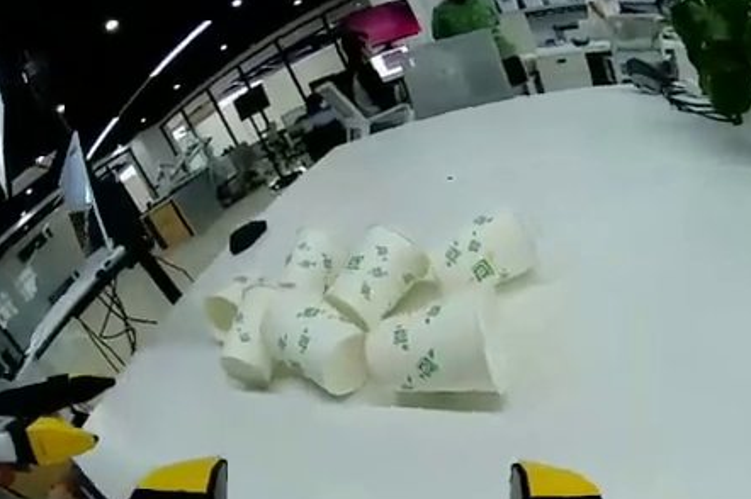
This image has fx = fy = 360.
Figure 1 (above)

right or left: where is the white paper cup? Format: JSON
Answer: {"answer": "right"}
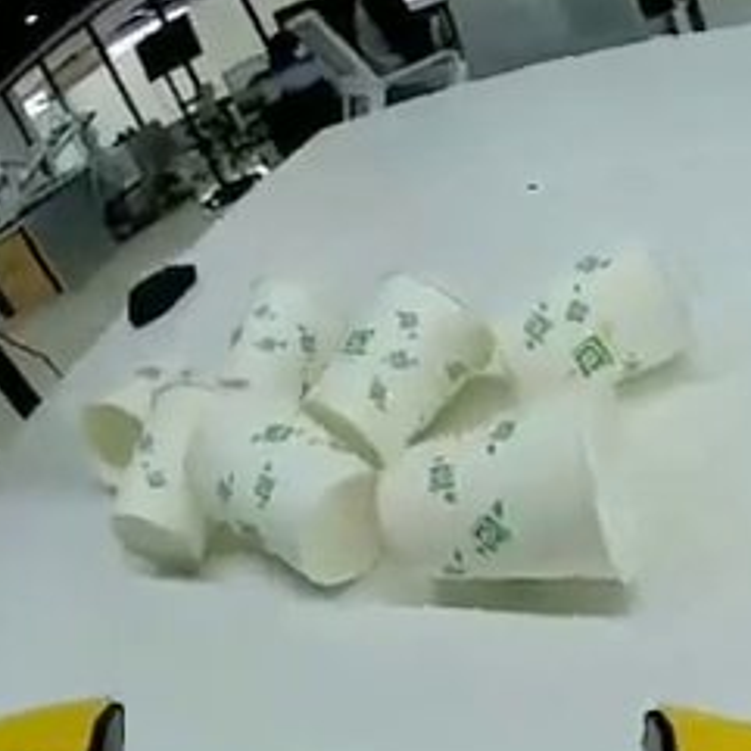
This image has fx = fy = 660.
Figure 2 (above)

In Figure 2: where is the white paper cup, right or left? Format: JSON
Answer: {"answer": "right"}
